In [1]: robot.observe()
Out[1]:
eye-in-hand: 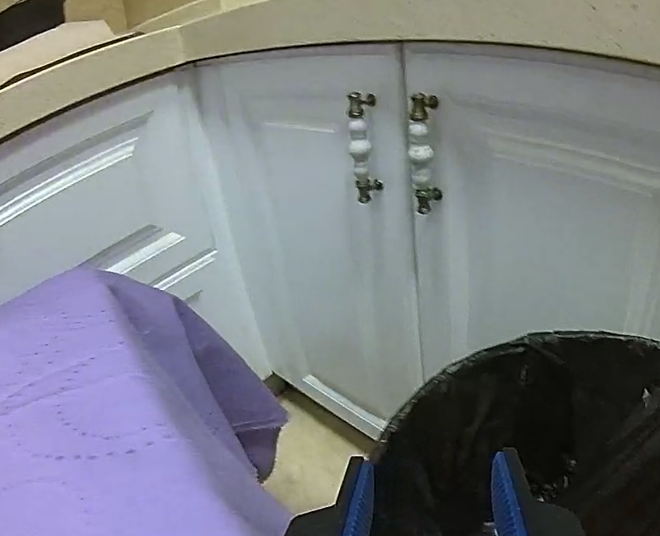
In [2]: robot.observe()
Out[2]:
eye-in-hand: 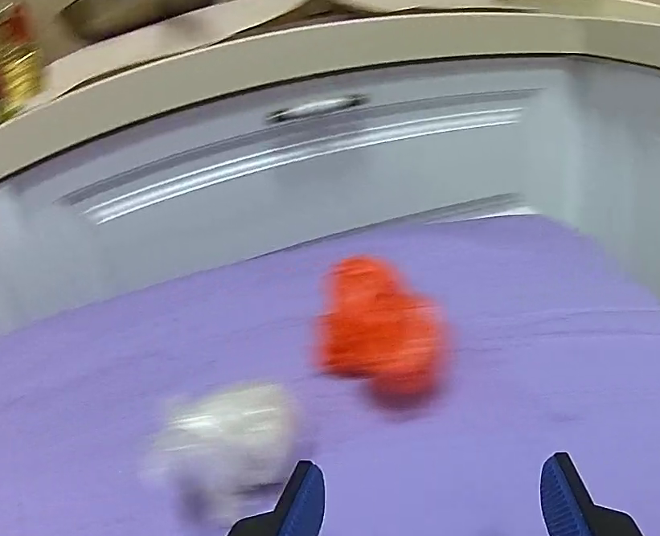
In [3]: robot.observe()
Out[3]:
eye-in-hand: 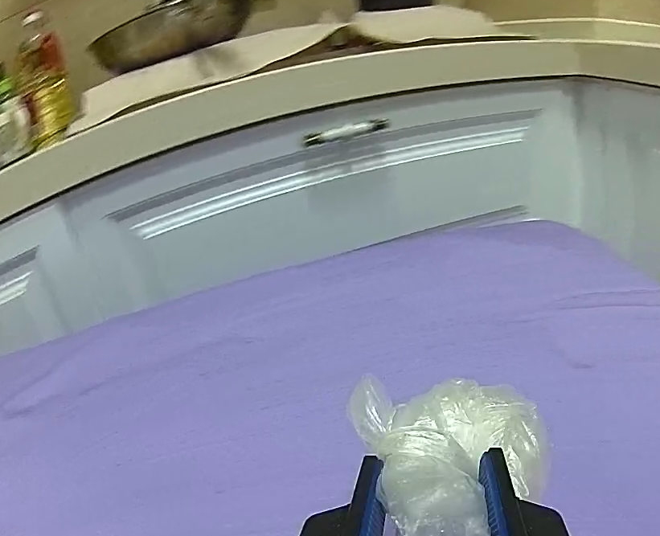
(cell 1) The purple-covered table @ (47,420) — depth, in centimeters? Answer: Approx. 22.1 cm
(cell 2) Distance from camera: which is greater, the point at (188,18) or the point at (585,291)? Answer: The point at (188,18)
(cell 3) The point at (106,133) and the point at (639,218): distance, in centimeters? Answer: Approx. 78.6 cm
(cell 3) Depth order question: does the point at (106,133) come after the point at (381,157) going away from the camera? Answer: No
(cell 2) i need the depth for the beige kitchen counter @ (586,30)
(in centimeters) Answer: Approx. 60.2 cm
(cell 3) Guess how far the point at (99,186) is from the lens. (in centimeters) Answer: Approx. 59.7 cm
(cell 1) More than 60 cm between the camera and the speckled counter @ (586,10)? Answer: No
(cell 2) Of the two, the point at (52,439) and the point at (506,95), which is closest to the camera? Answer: The point at (52,439)
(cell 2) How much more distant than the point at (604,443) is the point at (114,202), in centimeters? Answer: Approx. 40.3 cm
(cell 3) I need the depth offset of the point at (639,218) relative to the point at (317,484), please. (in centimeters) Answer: Approx. 45.8 cm
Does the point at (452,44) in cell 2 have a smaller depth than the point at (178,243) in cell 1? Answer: Yes
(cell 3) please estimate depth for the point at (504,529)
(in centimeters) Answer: Approx. 7.9 cm
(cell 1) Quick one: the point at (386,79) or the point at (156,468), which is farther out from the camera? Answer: The point at (386,79)
